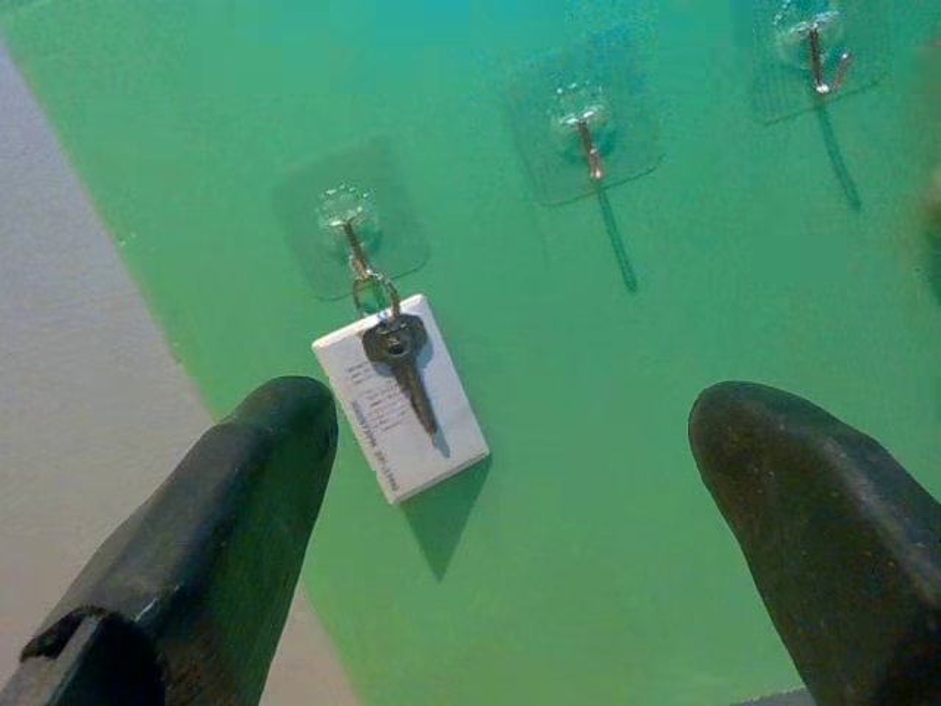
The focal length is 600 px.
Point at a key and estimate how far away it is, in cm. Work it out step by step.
Location: (393, 344)
Endpoints: (388, 321), (425, 429)
Apparent size = sqrt((425 - 388)^2 + (429 - 321)^2) = 114 px
Real size: about 5.1 cm
Distance = focal length * real size / apparent size = 600 * 5.1 / 114 = 26.8 cm
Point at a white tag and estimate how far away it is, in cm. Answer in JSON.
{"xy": [409, 459], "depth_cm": 26.3}
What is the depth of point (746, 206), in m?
0.240
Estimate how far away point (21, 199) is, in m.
0.240
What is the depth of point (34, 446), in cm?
28.2
